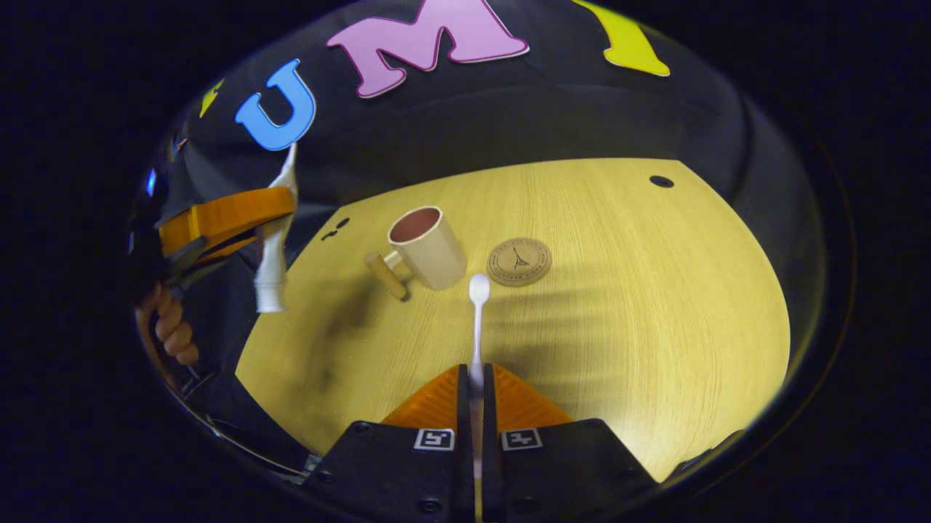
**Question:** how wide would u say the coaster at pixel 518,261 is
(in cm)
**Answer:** 8.9 centimeters

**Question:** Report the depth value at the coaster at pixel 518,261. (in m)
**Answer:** 0.311 meters

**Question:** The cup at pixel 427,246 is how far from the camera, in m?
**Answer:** 0.265 meters

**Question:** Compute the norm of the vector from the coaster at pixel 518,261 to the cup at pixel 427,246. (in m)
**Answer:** 0.126 meters

